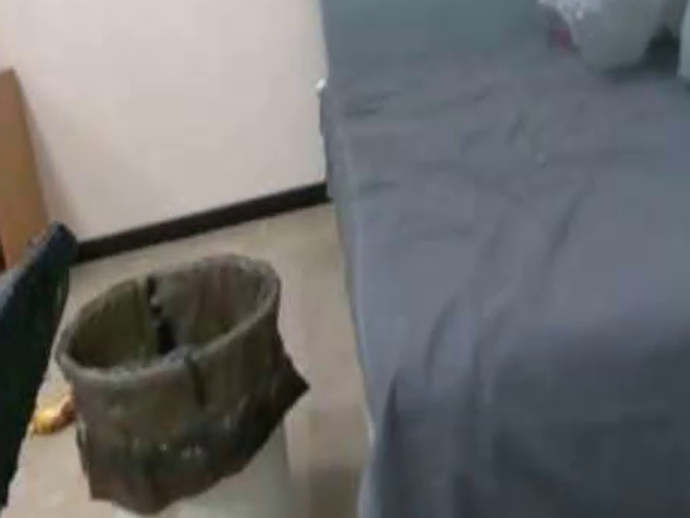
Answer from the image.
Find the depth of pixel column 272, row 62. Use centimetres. 192.3 centimetres, roughly.
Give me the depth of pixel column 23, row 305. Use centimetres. Roughly 10.6 centimetres.
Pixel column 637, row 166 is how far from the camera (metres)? Roughly 0.808 metres from the viewpoint.
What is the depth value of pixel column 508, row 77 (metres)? About 1.300 metres from the camera.
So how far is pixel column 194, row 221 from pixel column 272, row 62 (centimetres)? That's roughly 39.0 centimetres.
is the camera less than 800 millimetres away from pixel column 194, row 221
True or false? False.
